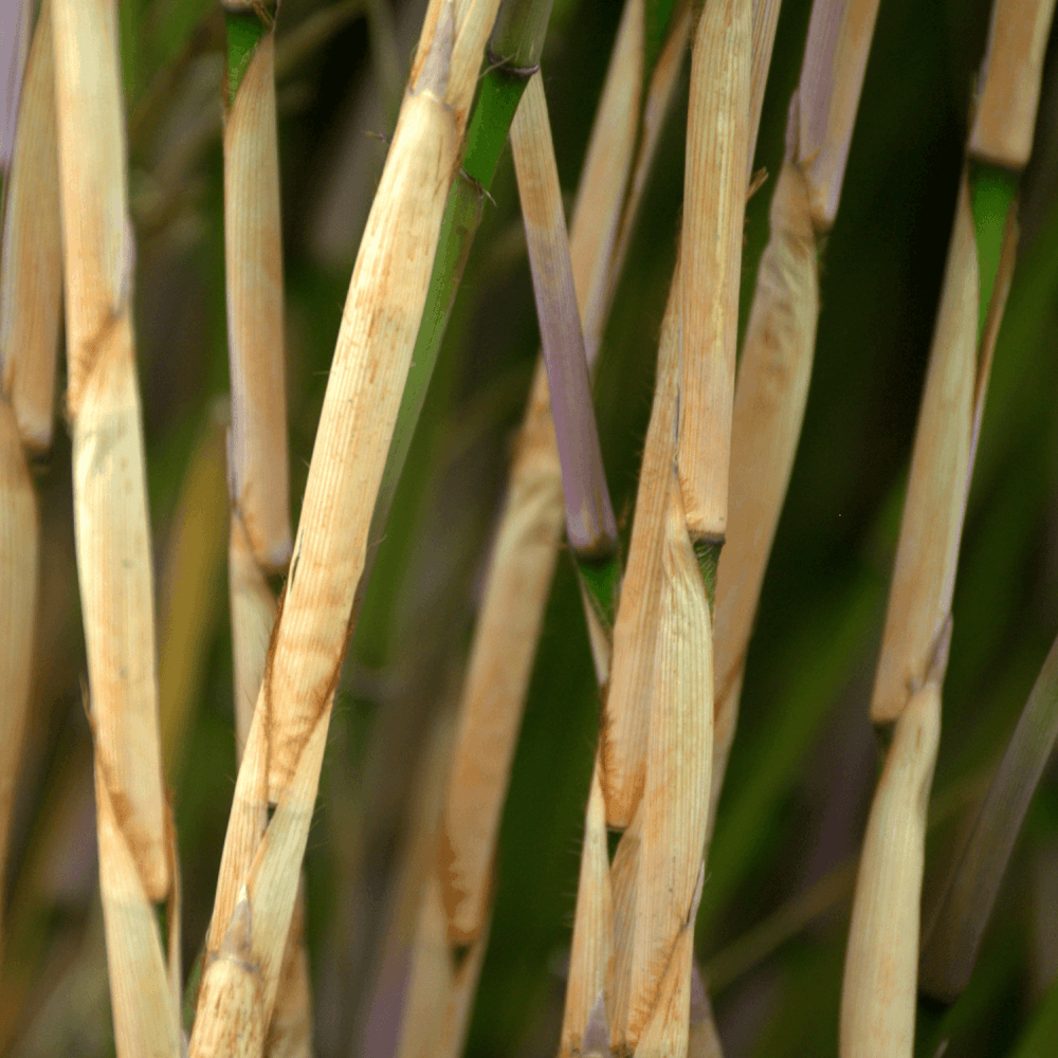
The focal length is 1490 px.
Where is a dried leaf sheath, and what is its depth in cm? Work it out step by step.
Position in the image: (763, 436)
Edge pixels: (710, 827), (800, 171)
Size in pixels = √((800 − 710)² + (827 − 171)²) = 662 px
Real size ≈ 10.5 cm
Distance from the camera = focal length × real size ÷ size in pixels = 1490 × 10.5 ÷ 662 = 23.6 cm
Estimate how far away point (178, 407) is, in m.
0.29
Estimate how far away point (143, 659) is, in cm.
21.9
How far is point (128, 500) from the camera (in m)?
0.21
